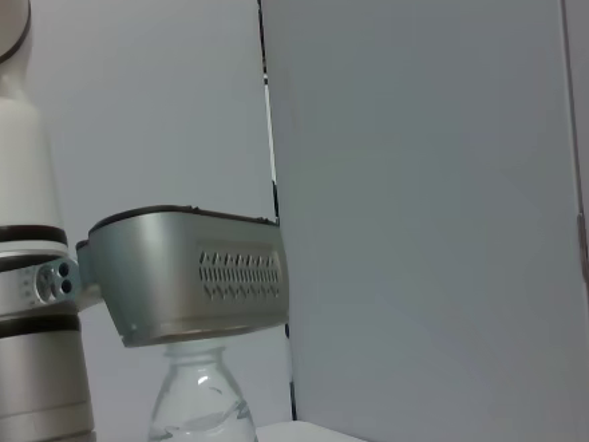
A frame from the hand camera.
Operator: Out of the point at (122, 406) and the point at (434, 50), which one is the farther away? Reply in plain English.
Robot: The point at (122, 406), it's more distant.
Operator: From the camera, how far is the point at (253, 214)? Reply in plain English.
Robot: That's 90.4 centimetres.
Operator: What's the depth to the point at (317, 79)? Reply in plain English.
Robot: The depth is 83.3 centimetres.
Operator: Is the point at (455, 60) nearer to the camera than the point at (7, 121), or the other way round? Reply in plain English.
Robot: the point at (7, 121)
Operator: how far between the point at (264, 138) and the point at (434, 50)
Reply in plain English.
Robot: Best guess: 27.9 centimetres.
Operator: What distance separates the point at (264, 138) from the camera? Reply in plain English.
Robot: I'd say 91.4 centimetres.
